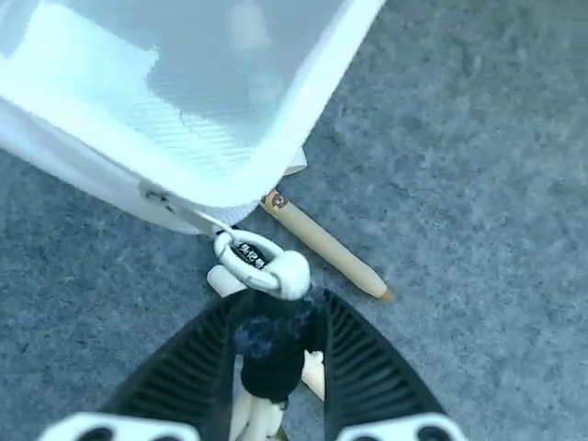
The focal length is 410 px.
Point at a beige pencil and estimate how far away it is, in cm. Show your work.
Location: (322, 241)
Endpoints: (321, 256), (335, 239)
Apparent size = sqrt((335 - 321)^2 + (256 - 239)^2) = 22 px
True size ≈ 1.1 cm
Distance from the camera = focal length * true size / apparent size = 410 * 1.1 / 22 = 20.5 cm
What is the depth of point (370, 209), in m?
0.21
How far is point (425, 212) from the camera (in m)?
0.21
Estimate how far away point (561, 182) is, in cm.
20.5
